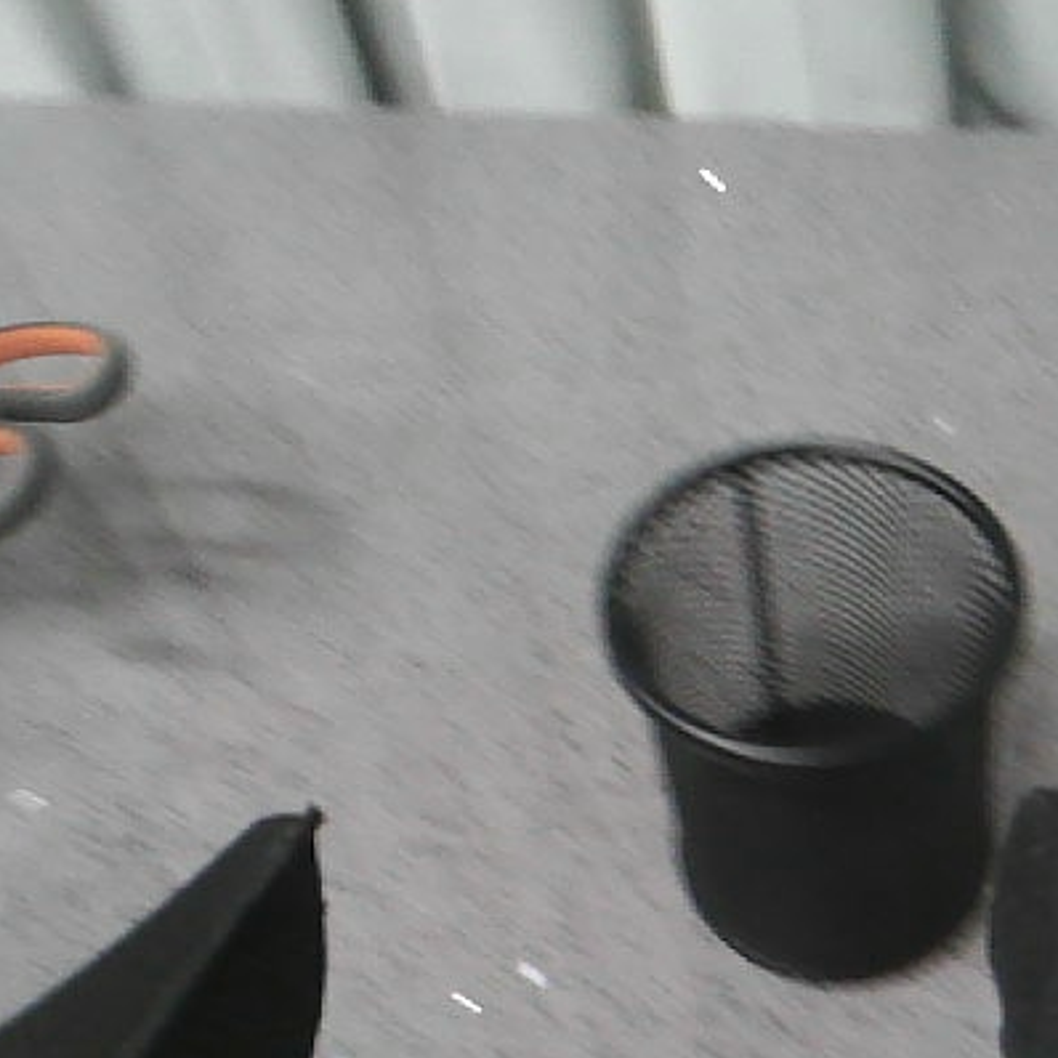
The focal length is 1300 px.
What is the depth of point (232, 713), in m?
0.392
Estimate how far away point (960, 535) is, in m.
0.282
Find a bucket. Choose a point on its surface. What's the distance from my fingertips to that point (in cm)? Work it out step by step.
Where the fingertips would meet: pixel (671, 897), depth ~ 11.7 cm
Bucket: pixel (814, 692), depth ~ 34.9 cm
Ahead = object depth - fingertip depth = 34.9 - 11.7 = 23.2 cm
Right of the fingertips ~ 4.0 cm
Down from the fingertips ~ 0.8 cm
Straight-line distance = sqrt(ahead**2 + right**2 + down**2) = sqrt(23.2**2 + 4.0**2 + 0.8**2) = 23.6 cm
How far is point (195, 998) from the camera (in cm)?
8.4
